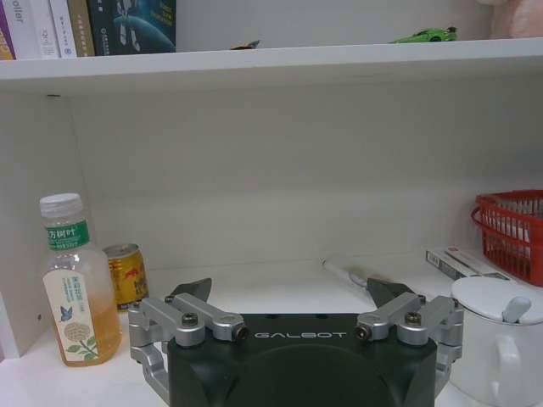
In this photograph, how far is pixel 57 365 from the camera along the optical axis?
15.82 inches

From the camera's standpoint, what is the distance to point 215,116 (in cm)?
58.0

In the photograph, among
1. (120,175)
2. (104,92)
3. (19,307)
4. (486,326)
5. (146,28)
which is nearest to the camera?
(486,326)

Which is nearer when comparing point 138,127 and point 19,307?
point 19,307

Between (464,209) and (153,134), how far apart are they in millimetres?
602

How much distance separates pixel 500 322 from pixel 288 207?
39.1 cm

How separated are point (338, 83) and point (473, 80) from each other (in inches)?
9.82

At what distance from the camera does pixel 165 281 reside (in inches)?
23.63

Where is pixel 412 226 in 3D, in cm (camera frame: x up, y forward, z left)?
(-3.7, 65.5, -27.4)

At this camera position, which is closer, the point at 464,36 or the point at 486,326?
the point at 486,326

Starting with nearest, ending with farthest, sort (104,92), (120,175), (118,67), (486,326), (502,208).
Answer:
(486,326)
(118,67)
(104,92)
(502,208)
(120,175)

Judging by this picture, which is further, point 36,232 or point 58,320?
point 36,232

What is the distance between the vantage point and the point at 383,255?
66.0cm

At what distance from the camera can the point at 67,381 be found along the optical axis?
37.6cm

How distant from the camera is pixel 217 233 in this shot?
2.093 feet

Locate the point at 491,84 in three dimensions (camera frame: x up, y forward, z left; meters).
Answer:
(0.221, 0.589, -0.388)

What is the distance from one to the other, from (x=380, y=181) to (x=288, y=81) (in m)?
0.26

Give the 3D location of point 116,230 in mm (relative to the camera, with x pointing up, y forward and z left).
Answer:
(-42, 625, 295)

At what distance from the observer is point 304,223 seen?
2.104ft

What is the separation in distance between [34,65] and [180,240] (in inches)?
14.72

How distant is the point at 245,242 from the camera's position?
64.5 centimetres

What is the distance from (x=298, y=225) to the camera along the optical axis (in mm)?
642

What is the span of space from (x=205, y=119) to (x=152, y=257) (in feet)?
0.93
